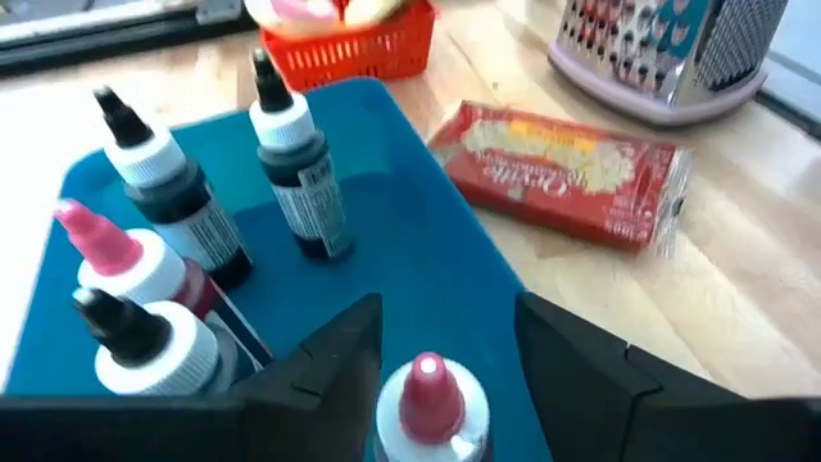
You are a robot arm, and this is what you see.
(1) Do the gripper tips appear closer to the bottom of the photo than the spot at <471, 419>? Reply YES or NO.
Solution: NO
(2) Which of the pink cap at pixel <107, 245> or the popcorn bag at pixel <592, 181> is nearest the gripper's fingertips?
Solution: the pink cap
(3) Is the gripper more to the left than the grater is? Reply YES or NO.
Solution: YES
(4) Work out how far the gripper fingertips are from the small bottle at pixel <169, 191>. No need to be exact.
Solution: approx. 15 centimeters
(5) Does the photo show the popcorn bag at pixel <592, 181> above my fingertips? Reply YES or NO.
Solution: YES
